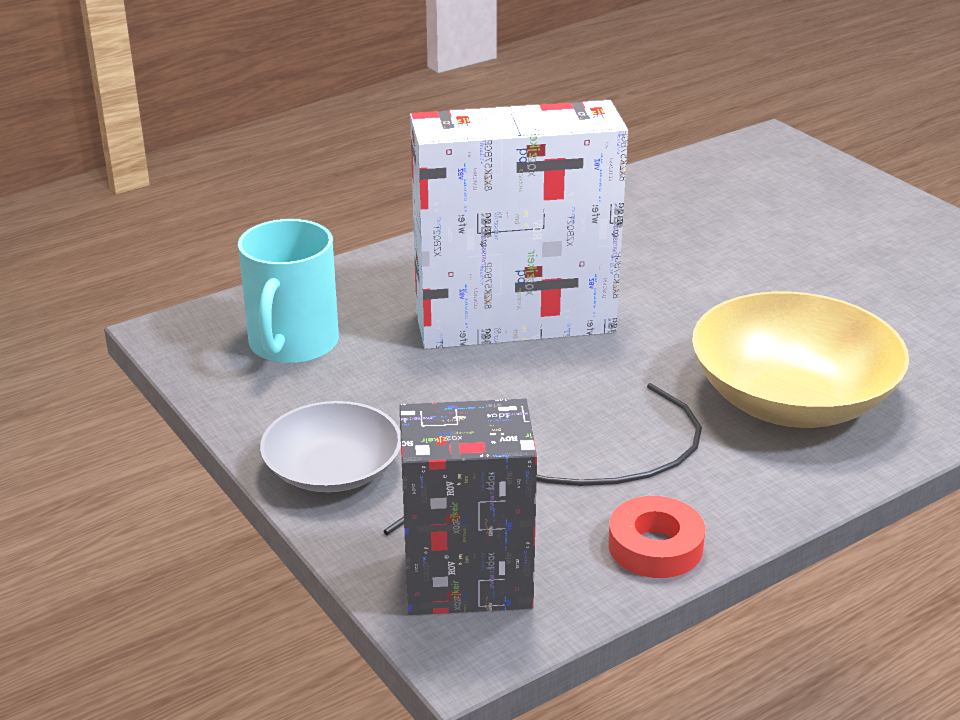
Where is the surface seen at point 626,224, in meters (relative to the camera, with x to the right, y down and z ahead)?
(0.145, -0.134, 1.433)

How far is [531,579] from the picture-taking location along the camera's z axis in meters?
0.958

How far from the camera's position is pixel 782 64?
13.995ft

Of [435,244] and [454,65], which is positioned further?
[454,65]

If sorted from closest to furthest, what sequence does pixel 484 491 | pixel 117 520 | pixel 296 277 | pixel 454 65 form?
pixel 484 491 → pixel 296 277 → pixel 117 520 → pixel 454 65

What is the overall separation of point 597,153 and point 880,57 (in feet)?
11.195

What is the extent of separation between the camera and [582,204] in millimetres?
1189

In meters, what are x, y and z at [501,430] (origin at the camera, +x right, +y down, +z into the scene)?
(0.014, 0.045, 0.924)

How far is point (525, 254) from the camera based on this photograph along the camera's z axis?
1206 mm

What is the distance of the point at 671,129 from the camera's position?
3.881 m

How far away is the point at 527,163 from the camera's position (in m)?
1.160

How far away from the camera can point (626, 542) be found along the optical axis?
100.1cm

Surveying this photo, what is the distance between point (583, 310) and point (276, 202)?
7.814ft

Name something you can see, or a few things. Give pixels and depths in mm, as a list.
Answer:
- bowl (331, 445): 1121 mm

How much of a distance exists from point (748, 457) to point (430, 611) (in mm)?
296

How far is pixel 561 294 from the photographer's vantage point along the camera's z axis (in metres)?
1.233

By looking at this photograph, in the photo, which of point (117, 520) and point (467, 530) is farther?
point (117, 520)

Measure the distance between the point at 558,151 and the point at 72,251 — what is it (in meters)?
2.387
